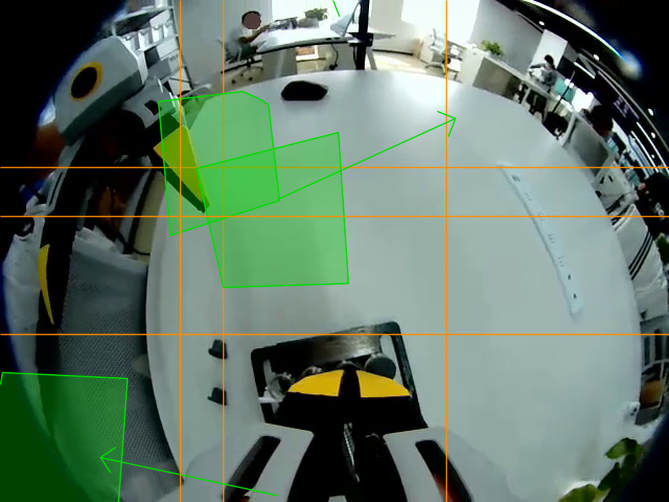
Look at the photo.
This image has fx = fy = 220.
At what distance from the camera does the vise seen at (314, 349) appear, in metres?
Around 0.148 m.
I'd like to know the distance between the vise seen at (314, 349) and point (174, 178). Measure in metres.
Close to 0.136 m.
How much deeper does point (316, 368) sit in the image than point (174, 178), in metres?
Estimated 0.068 m.
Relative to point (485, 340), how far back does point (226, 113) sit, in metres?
By about 0.150 m.
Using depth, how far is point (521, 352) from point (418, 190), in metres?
My estimate is 0.242 m.
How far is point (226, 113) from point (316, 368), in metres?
Just about 0.509 m.
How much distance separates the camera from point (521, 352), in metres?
Around 0.186 m.
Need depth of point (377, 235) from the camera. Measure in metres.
The depth is 0.235 m.
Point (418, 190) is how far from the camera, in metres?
Depth: 0.263 m.
